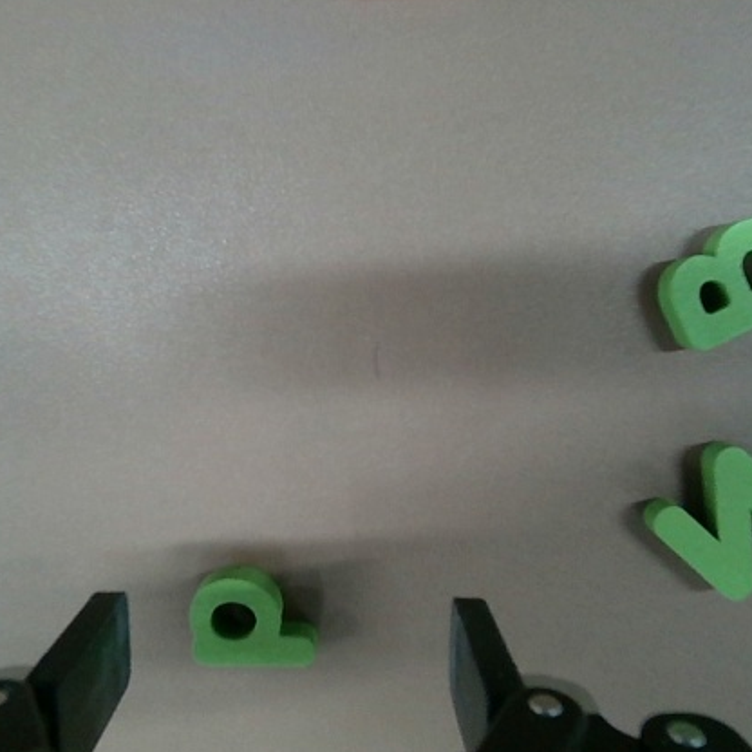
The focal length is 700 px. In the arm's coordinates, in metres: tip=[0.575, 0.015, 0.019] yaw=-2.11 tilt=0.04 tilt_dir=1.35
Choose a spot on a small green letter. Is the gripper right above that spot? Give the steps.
Small green letter: at (747, 279)
Spot straight below the gripper: (297, 601)
Error right in the image ~ 0.116 m
Error up in the image ~ 0.083 m
Image right, in the arm's axes = (cos(yaw), sin(yaw)) = (cos(-2.11), sin(-2.11)) = (-0.513, -0.858)
Image up, in the arm's axes = (-sin(yaw), cos(yaw)) = (0.858, -0.513)
Move = error right * image right + error up * image up = 0.116 * (-0.513, -0.858) + 0.083 * (0.858, -0.513) = (0.012, -0.142) m
New position = tip + move = (0.575, 0.015) + (0.012, -0.142) = (0.587, -0.127) m
Distance to move = sqrt(0.012**2 + (-0.142)**2) = 0.143 m
Lined up (within 0.02 m)? 0.143 >= 0.02, so no
